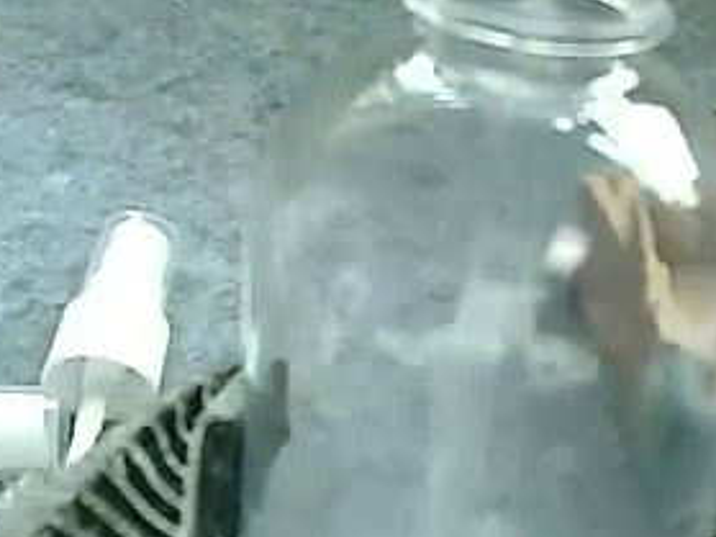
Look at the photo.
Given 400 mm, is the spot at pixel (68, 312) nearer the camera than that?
yes
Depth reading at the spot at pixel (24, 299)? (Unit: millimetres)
approx. 261 mm
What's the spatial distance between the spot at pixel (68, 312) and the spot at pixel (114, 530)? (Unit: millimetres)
approx. 120 mm
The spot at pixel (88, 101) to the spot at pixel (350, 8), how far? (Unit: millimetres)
approx. 80 mm
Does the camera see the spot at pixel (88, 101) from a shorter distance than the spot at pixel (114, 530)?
no
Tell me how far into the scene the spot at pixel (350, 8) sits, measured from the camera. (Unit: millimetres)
approx. 332 mm
